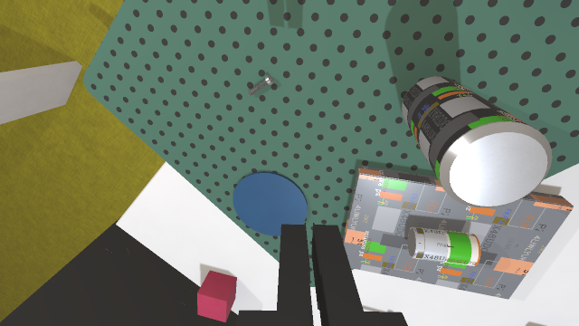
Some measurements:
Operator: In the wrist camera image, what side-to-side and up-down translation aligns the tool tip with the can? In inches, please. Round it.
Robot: 3 right, then 2 up
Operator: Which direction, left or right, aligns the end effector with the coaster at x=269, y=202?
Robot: left
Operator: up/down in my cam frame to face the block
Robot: down
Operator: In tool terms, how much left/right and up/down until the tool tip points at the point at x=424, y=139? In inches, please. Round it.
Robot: 3 right, then 1 up
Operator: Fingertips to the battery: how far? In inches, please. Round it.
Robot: 8
